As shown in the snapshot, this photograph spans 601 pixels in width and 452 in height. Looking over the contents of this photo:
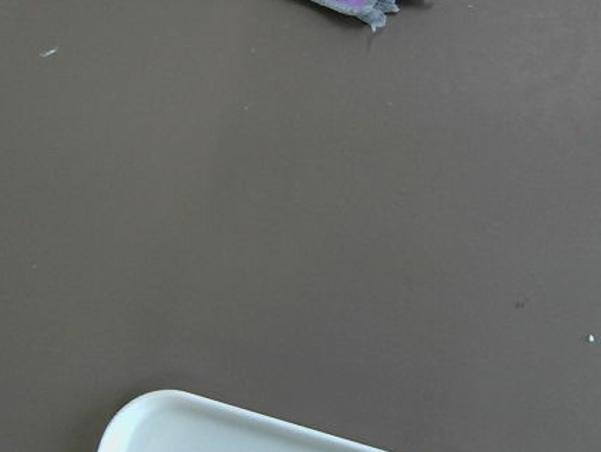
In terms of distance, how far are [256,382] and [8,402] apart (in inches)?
5.28

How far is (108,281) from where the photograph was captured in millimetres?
358

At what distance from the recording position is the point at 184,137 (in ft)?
1.192

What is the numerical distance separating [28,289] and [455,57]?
0.267 meters

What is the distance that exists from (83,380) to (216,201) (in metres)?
0.117

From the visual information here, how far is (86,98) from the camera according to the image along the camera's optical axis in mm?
377

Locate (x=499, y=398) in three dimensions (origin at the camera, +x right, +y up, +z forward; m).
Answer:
(0.099, -0.086, 0.315)

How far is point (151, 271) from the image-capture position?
13.96 inches

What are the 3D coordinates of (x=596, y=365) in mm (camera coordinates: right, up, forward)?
(147, -69, 310)

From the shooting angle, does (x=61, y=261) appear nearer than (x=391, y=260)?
No

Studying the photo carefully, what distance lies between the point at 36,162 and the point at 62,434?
150 millimetres

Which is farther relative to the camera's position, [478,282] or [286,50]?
[286,50]

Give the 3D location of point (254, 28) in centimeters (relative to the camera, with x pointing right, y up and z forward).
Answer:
(-2.6, 11.4, 36.7)

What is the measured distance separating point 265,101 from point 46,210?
0.451 feet

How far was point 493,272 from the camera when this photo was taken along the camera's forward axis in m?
0.325

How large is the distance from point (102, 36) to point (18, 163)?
0.088 meters

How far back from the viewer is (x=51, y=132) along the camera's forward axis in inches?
14.83

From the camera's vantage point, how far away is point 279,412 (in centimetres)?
33.2

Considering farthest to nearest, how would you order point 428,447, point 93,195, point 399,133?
point 93,195, point 399,133, point 428,447

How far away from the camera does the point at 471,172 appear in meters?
0.334

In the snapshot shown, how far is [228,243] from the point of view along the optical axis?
1.148 ft

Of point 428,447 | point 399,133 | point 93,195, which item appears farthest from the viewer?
point 93,195

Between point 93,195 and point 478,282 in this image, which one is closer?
point 478,282
